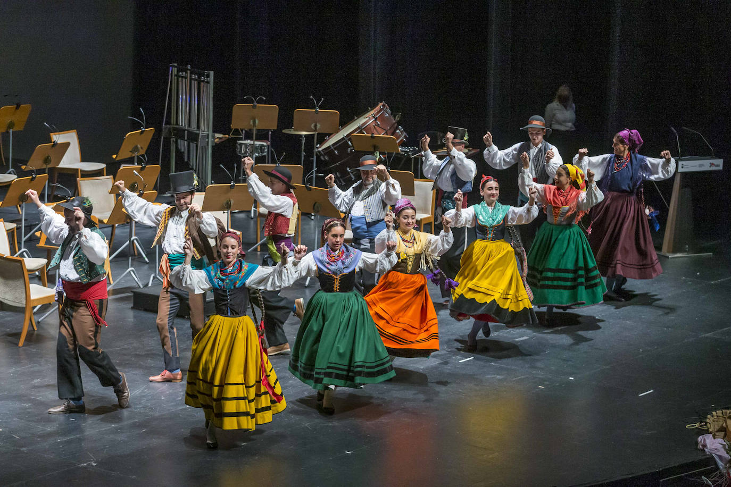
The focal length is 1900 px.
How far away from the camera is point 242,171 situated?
24.7 meters

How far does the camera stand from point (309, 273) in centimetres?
1078

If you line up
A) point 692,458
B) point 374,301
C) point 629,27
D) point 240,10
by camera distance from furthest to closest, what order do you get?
point 240,10, point 629,27, point 374,301, point 692,458

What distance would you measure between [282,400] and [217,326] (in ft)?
2.22

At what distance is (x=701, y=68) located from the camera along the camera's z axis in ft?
67.0

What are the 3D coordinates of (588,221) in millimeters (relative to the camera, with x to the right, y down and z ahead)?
(1899, -188, 16172)

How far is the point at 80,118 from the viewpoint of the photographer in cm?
2595

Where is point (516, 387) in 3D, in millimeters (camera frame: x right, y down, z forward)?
(962, 918, 12055)

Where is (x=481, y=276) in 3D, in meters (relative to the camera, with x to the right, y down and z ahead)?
(0.80, 0.22, 13.02)

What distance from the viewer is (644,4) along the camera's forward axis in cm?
2005

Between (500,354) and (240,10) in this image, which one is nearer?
(500,354)

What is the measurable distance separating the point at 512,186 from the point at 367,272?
24.6 ft

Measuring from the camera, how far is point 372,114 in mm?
19141

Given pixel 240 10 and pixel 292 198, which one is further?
pixel 240 10

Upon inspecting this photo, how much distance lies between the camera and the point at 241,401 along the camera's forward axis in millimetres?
9672

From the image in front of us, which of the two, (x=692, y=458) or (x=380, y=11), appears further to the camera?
(x=380, y=11)

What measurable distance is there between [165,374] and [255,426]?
2316 mm

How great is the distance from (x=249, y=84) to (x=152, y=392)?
49.3 ft

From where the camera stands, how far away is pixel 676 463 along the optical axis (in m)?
9.80

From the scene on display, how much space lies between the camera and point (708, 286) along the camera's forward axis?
17000mm

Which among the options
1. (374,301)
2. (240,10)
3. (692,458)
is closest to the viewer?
(692,458)

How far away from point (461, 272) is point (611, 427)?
2.71 m

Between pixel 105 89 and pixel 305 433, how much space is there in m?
16.5
